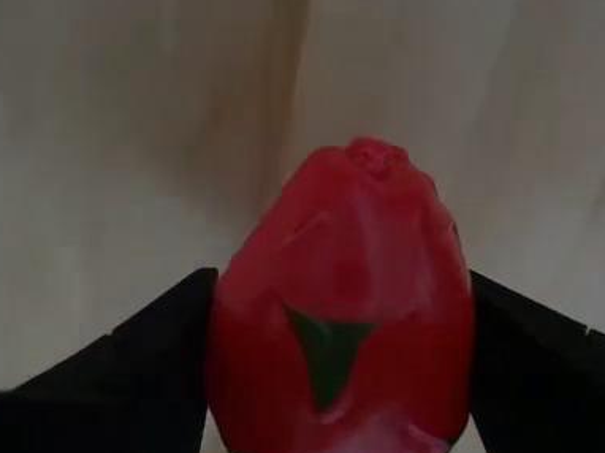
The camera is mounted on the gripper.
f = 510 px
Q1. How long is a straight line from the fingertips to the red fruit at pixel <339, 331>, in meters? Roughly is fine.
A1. 0.04

